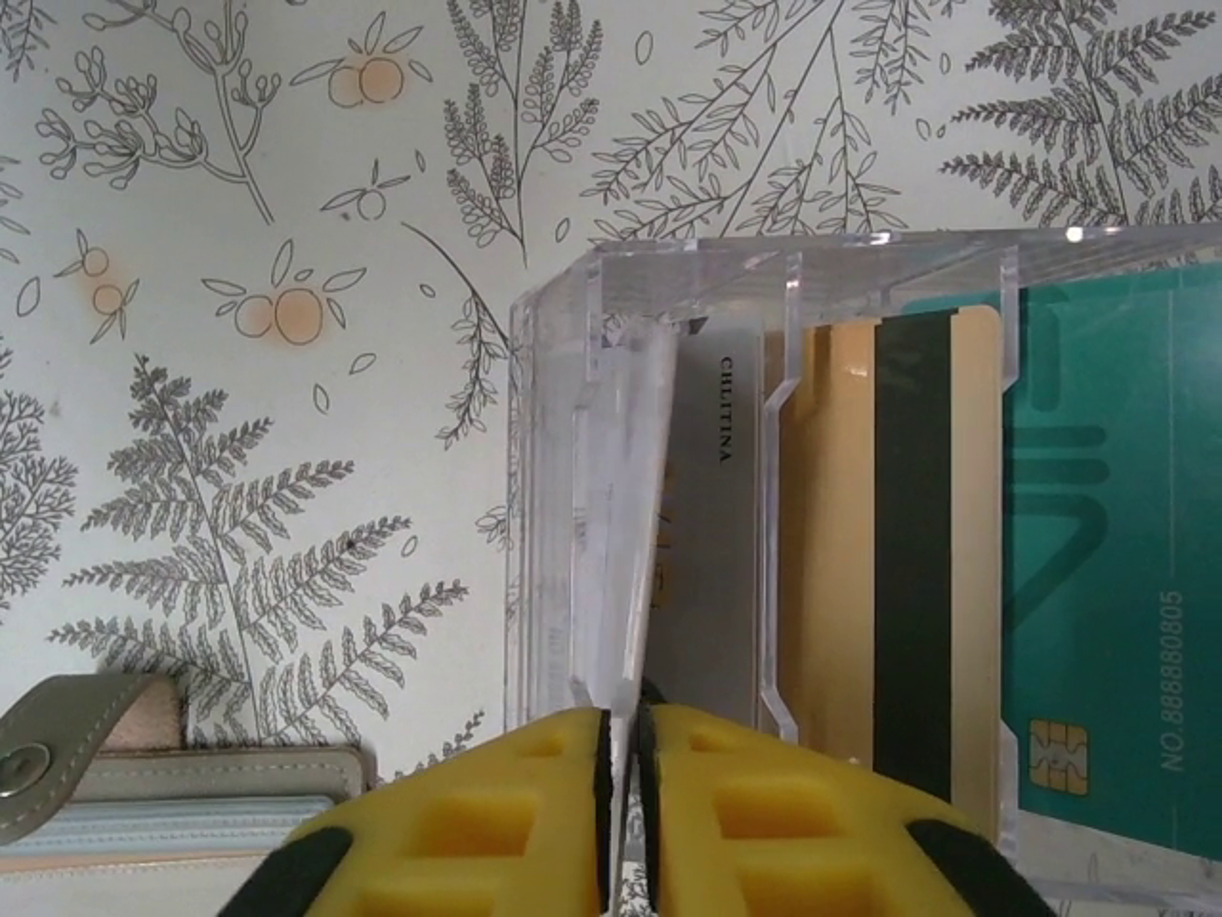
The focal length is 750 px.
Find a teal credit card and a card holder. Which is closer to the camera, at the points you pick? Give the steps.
Teal credit card: pixel (1114, 405), depth ≈ 11.7 cm
Card holder: pixel (125, 822), depth ≈ 15.7 cm
Comparison: 11.7 < 15.7
Closer: teal credit card
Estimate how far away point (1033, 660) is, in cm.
12.3
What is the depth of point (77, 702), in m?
0.146
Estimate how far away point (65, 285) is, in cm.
16.7
